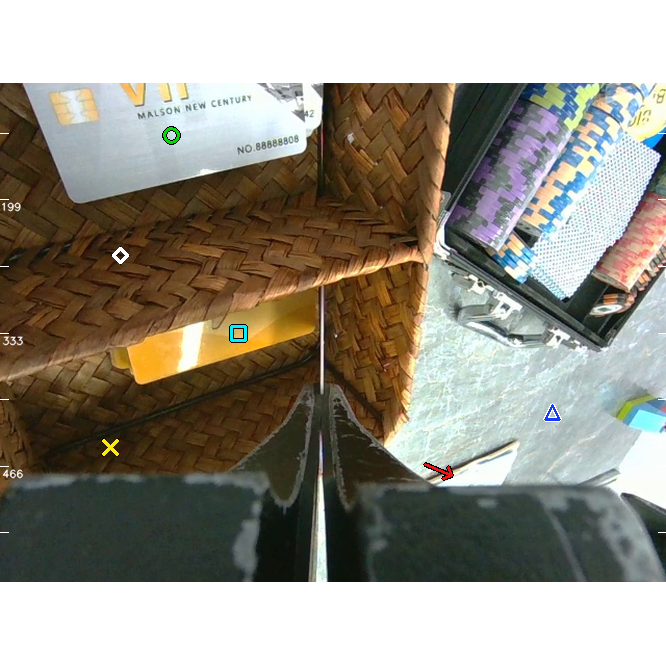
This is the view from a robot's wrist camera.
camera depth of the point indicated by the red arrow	0.45 metres
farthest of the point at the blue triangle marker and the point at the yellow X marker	the point at the blue triangle marker
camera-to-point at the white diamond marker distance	0.16 metres
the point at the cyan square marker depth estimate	0.20 metres
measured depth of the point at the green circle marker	0.14 metres
